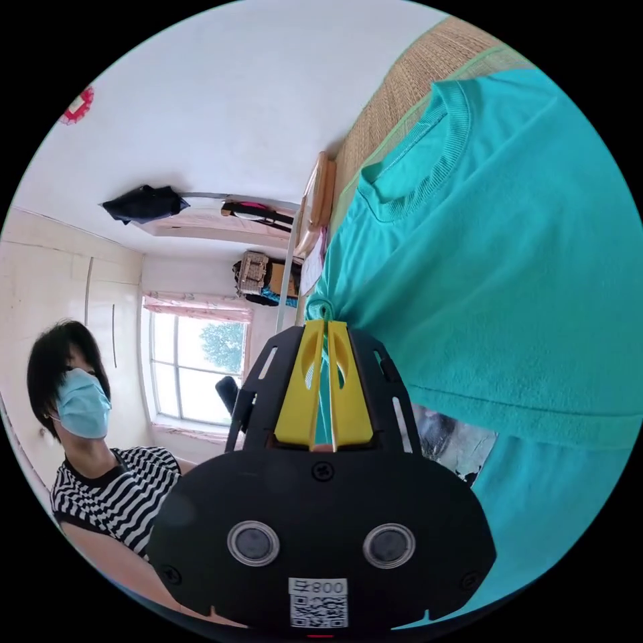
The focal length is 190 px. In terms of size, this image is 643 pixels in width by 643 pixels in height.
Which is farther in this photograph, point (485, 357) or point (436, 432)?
point (436, 432)

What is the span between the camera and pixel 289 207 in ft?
3.78

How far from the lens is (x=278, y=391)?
7.3 centimetres

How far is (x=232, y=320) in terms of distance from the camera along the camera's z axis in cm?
330.2

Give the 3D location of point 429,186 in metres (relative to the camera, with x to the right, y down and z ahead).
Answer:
(0.123, -0.163, 0.164)

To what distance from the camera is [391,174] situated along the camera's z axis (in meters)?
0.24

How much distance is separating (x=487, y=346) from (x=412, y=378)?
0.09 meters

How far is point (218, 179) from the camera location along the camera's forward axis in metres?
0.83

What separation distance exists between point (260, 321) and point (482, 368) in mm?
3640

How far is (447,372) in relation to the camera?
14.1cm

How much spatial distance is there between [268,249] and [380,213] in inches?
93.27

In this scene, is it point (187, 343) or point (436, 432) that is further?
point (187, 343)

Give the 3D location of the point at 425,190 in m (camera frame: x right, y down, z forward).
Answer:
(0.120, -0.162, 0.171)

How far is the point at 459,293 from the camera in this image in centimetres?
13.9

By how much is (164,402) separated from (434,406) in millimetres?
5429

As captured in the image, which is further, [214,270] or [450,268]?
[214,270]

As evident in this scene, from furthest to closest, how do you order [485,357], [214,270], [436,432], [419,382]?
[214,270] → [419,382] → [436,432] → [485,357]

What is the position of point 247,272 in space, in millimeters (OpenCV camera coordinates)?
(-1073, -750, 2434)

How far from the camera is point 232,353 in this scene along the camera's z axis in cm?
359.3

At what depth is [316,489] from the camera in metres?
0.04

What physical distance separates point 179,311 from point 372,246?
399.2 cm

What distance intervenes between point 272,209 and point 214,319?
275.1 cm

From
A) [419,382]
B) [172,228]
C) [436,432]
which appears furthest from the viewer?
[172,228]
